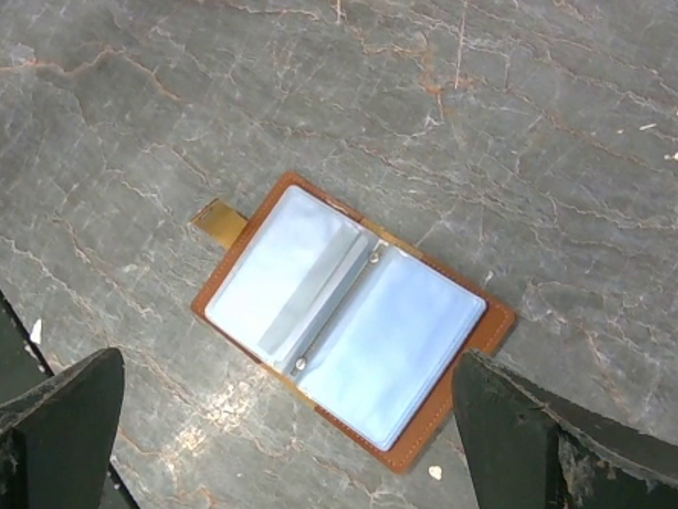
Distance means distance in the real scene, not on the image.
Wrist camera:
Query: how far away is the point at (611, 343) from the point at (358, 204)
No need to be exact. Answer in a sentence.
Result: The real-world distance between the point at (358, 204) and the point at (611, 343) is approximately 15 cm.
Query: how far away is the point at (312, 416) from the camera in this shot
No need to be exact. Answer in a sentence.
Result: From the viewpoint of this photo, the point at (312, 416) is 33 cm away.
Query: I'm trying to tell which is farther from the camera, the point at (358, 204) or the point at (49, 75). Answer in a sentence.
Result: For the point at (358, 204) versus the point at (49, 75), the deeper object is the point at (49, 75).
